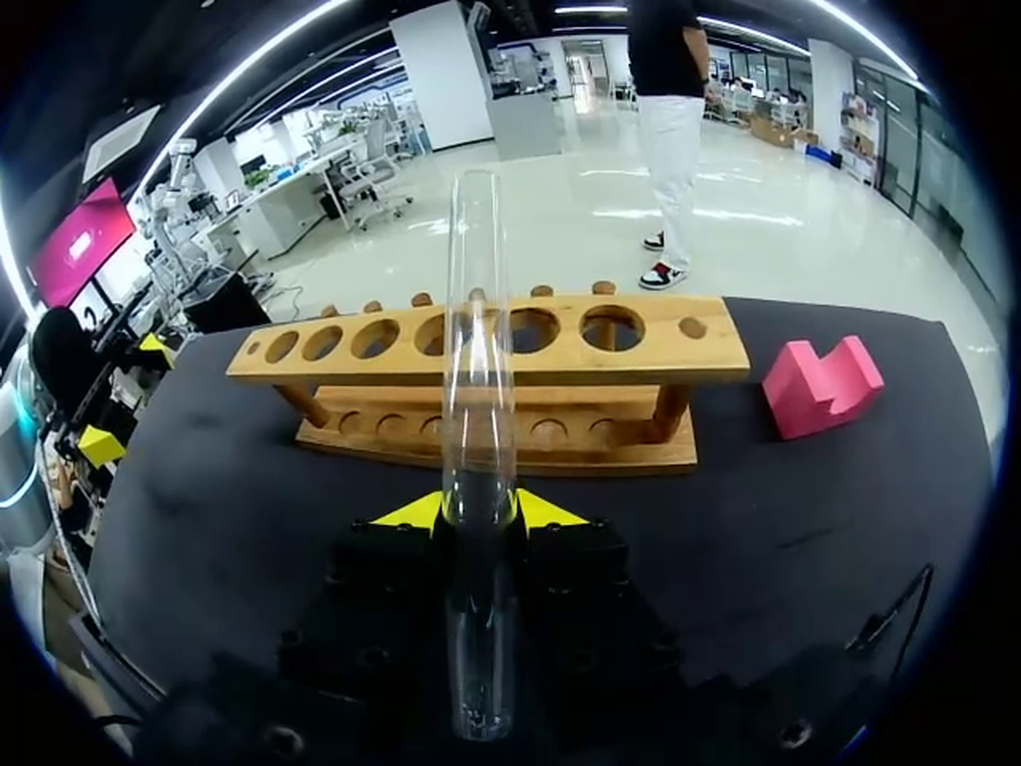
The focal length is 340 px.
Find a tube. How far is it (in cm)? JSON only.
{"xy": [480, 471], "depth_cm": 8.7}
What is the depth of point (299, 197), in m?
2.914
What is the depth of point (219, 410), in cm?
26.2
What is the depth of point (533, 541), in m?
0.074
